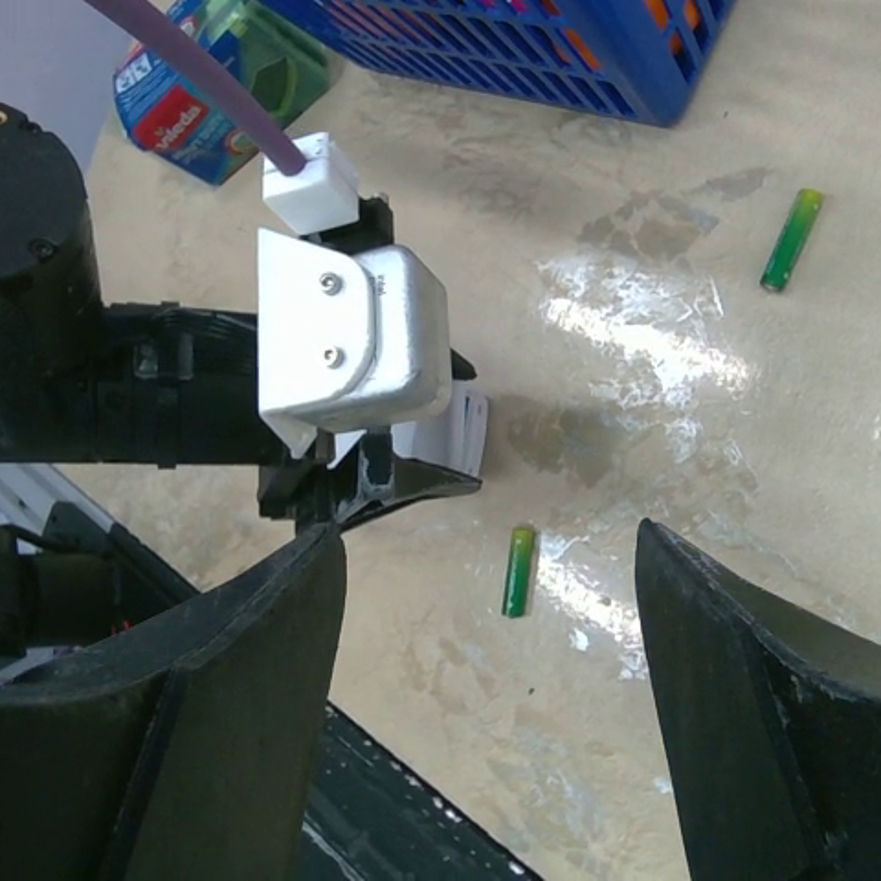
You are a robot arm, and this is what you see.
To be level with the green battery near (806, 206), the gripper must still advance 19.0 cm.
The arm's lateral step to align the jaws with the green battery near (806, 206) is 13.3 cm to the right.
